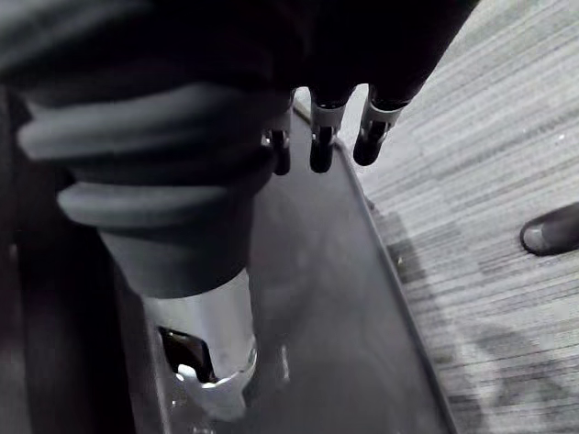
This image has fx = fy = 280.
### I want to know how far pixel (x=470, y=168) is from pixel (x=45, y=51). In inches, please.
approximately 26.6 in

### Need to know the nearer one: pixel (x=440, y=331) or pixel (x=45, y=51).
pixel (x=45, y=51)

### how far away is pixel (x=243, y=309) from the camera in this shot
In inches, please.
approximately 3.1 in

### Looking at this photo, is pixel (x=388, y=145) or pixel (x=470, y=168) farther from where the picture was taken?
pixel (x=388, y=145)

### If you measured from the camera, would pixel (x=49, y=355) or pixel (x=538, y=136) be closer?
pixel (x=49, y=355)

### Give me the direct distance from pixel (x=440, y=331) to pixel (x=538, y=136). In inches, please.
approximately 16.3 in

